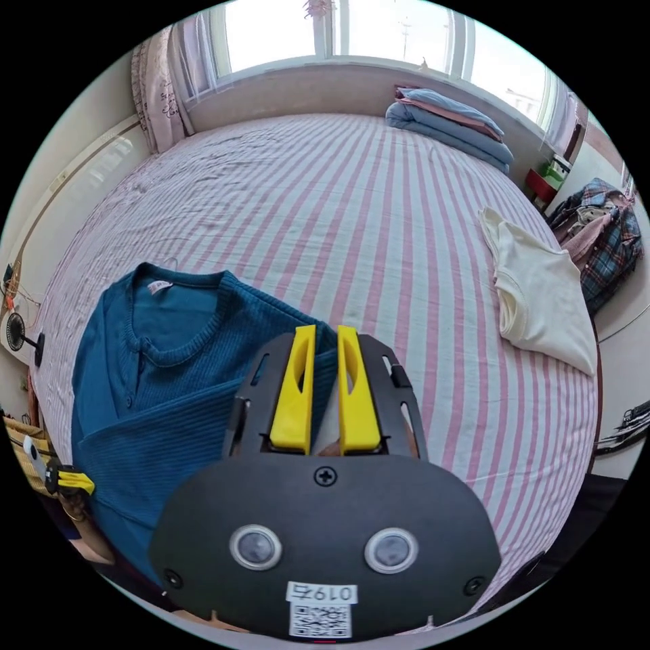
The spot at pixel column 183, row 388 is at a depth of 23.9 centimetres.
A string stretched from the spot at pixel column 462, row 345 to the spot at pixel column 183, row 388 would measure 44.7 centimetres.
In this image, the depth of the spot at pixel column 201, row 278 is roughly 30.9 centimetres.
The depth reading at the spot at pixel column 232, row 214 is 38.6 centimetres.
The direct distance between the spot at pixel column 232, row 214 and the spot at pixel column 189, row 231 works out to 12.7 centimetres.
